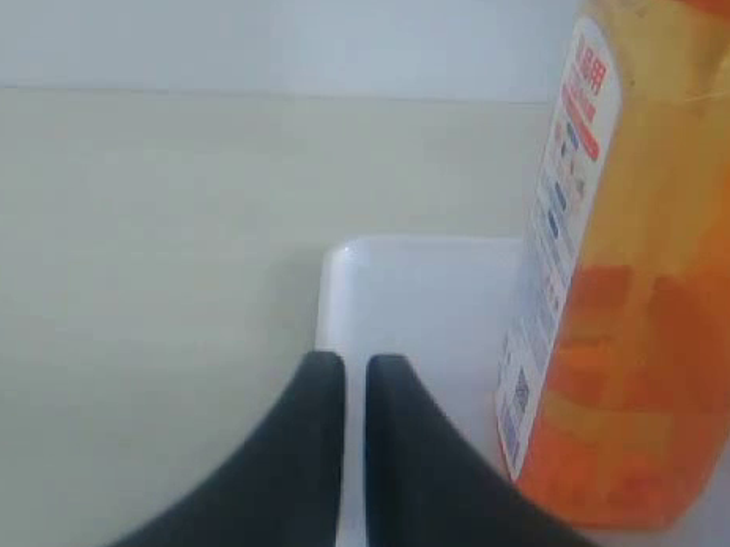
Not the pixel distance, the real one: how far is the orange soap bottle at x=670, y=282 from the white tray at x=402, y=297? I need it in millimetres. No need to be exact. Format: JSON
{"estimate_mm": 220}
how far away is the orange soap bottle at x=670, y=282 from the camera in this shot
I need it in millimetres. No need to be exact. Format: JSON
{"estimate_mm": 259}
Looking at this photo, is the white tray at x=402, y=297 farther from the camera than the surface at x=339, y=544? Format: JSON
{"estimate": true}
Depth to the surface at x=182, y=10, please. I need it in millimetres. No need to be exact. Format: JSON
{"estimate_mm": 647}
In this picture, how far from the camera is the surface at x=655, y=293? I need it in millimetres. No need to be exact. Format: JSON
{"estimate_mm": 262}
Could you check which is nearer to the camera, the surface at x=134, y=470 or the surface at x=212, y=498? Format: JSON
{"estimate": "surface at x=212, y=498"}
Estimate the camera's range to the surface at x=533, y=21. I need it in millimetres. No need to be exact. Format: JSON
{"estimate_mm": 652}
